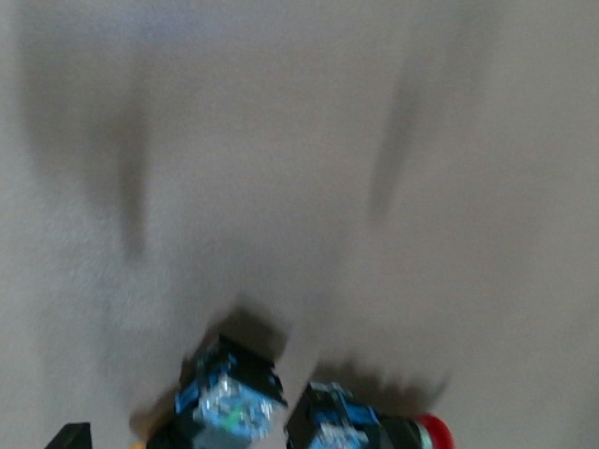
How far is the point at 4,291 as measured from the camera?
0.180 metres

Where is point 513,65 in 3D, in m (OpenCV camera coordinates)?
(0.079, -0.059, 0.190)

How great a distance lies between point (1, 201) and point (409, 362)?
0.195 meters

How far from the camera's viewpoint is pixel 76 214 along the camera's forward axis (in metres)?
0.175

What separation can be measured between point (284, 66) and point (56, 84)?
0.075 m

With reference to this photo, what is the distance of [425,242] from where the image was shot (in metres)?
0.216

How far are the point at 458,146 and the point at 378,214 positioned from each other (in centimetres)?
4.1

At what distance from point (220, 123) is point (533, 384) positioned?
0.749ft

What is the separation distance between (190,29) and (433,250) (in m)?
0.134

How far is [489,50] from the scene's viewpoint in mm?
185

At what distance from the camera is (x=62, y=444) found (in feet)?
0.412

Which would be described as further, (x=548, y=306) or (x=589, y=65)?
(x=548, y=306)

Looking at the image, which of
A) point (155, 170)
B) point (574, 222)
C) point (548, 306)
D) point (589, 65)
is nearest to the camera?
point (155, 170)

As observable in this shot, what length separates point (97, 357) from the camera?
203 mm

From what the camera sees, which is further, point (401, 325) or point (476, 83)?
point (401, 325)

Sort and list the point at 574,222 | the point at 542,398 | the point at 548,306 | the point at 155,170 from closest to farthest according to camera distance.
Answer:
the point at 155,170, the point at 574,222, the point at 548,306, the point at 542,398

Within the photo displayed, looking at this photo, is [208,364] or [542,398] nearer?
[208,364]

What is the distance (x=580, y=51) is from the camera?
0.194 m

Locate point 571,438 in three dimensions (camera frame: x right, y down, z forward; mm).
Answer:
(171, 135, 310)

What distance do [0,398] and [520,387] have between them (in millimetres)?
265

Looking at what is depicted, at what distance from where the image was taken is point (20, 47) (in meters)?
0.149

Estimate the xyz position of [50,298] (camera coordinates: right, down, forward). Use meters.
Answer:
(-0.098, 0.029, 0.186)

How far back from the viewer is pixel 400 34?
0.175 metres
